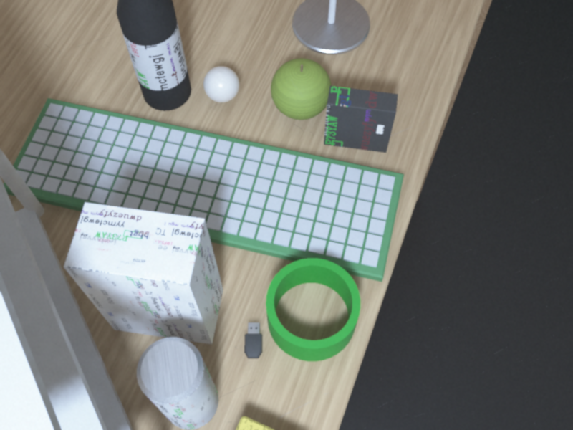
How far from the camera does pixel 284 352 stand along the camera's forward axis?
65.5cm

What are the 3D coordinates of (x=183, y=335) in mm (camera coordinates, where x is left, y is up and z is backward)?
(102, -120, -646)

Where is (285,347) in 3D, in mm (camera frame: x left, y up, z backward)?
(1, -129, -636)

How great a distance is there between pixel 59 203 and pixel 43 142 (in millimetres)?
82

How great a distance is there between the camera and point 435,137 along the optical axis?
2.532 feet

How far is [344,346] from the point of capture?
0.65 m

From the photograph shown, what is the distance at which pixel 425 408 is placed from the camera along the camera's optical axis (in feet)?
4.11

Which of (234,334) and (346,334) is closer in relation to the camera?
(346,334)

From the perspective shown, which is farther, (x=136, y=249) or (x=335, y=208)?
(x=335, y=208)

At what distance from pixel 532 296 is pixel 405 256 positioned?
272 mm

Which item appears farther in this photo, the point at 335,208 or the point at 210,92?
the point at 210,92

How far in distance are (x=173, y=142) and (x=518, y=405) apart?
34.98 inches

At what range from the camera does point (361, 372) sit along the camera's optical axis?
1284mm

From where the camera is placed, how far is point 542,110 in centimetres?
156.8

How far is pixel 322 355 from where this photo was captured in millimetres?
633

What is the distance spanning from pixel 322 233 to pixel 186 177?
0.17m

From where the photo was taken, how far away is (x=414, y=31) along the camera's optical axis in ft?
2.78
